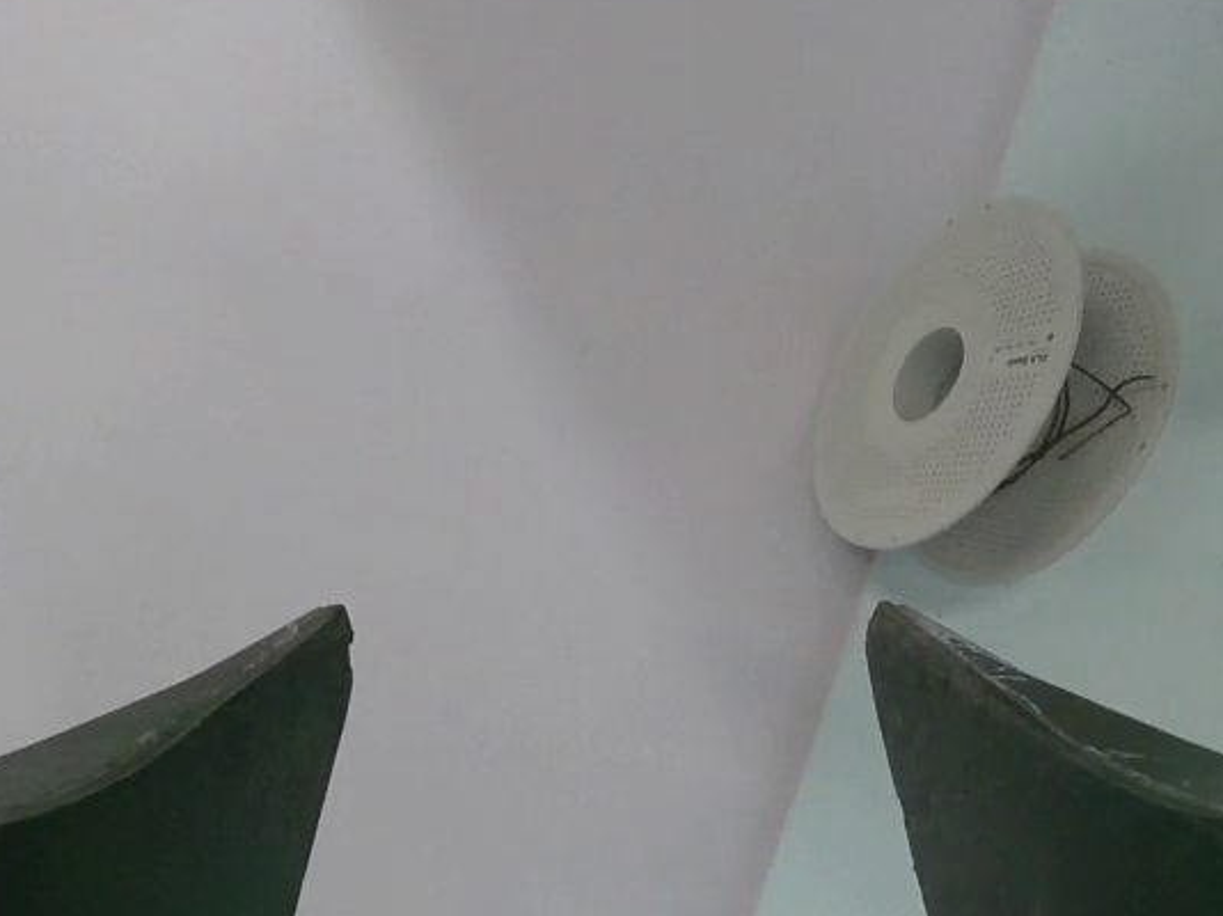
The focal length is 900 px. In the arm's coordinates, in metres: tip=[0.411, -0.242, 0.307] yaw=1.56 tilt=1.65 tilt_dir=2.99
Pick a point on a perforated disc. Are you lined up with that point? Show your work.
Perforated disc: pixel (949, 376)
Spot straight below the gripper: right of the image
Error right in the image ~ -0.057 m
Error up in the image ~ 0.323 m
Image right, in the arm's axes = (cos(yaw), sin(yaw)) = (cos(1.56), sin(1.56)) = (0.011, 1.000)
Image up, in the arm's axes = (-sin(yaw), cos(yaw)) = (-1.000, 0.011)
Move = error right * image right + error up * image up = -0.057 * (0.011, 1.000) + 0.323 * (-1.000, 0.011) = (-0.324, -0.053) m
Target = tip + move = (0.411, -0.242) + (-0.324, -0.053) = (0.087, -0.295) m
Distance to move = sqrt((-0.324)**2 + (-0.053)**2) = 0.328 m
Lined up (within 0.02 m)? 0.328 >= 0.02, so no
